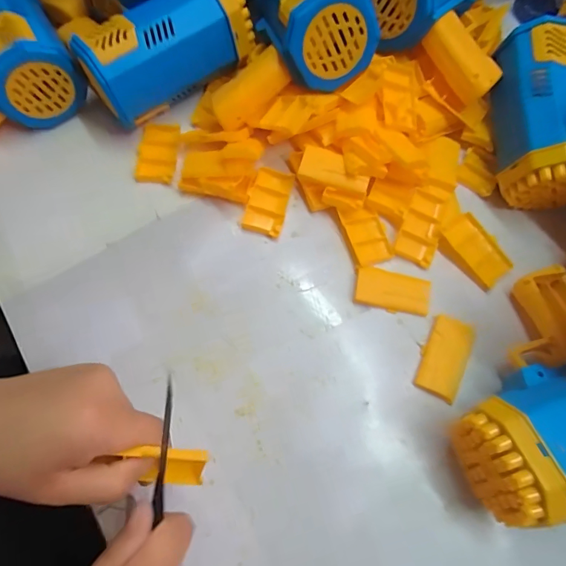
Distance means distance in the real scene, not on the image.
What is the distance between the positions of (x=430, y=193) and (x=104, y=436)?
12.50 inches

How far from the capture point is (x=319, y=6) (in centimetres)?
29.8

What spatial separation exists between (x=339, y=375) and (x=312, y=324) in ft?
0.152

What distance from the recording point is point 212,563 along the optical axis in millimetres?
255

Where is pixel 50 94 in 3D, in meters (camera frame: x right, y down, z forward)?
(-0.213, -0.173, 0.354)

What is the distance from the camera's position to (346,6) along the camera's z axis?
0.300 m

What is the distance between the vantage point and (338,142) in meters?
0.356

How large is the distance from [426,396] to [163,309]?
224 millimetres

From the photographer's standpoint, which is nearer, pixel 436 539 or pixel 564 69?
pixel 436 539

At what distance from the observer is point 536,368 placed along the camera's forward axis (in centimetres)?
27.1

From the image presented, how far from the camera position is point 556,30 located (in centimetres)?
32.9

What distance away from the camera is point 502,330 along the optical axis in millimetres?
326

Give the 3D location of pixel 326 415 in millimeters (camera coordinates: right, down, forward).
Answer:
(33, 102, 297)

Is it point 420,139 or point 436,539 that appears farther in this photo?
point 420,139

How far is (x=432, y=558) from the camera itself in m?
0.268

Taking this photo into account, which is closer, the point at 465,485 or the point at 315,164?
the point at 465,485

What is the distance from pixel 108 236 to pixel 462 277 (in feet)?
1.042

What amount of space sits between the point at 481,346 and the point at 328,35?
28.5 centimetres

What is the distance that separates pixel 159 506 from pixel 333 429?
0.140 m

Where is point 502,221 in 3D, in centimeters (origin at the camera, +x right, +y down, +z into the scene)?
(20.9, -5.9, 36.8)

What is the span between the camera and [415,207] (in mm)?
349
